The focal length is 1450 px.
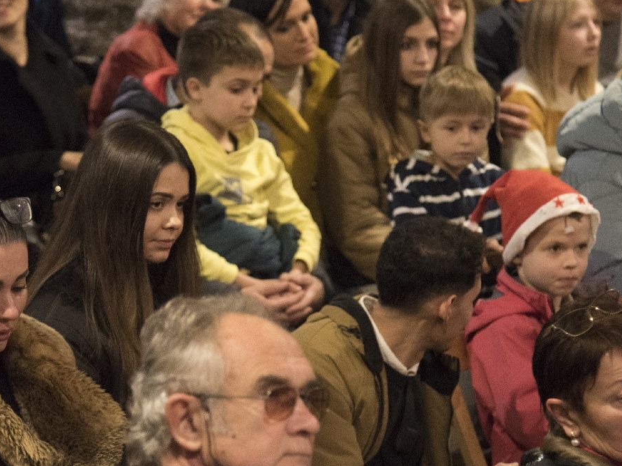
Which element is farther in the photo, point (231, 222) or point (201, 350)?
point (231, 222)

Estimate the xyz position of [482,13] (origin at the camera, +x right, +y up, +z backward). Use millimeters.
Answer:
(705, 902, -6076)

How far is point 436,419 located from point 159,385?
58.6 inches

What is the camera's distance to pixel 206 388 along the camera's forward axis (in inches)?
82.5

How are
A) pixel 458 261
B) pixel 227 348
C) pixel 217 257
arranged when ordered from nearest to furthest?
pixel 227 348
pixel 458 261
pixel 217 257

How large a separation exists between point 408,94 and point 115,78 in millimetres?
1051

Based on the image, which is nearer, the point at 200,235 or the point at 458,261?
the point at 458,261

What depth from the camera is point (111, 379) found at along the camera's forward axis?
10.4 feet

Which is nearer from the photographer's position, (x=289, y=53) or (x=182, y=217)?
(x=182, y=217)

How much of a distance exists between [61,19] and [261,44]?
5.90 ft

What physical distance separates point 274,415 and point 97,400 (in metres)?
0.88

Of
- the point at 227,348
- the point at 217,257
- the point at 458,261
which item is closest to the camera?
the point at 227,348

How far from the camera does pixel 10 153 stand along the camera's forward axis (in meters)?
4.81

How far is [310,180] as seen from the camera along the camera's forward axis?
16.0ft

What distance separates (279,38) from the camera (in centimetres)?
502

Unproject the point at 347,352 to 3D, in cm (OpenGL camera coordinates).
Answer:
(8, -27, -331)

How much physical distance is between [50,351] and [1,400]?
0.70ft

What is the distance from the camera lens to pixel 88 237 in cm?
328

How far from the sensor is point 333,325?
336cm

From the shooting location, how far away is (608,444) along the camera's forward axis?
2.79m

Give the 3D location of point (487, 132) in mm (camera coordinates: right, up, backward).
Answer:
(581, 331, -4864)

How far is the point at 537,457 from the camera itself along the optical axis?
3055 mm

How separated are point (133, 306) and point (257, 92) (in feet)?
4.22
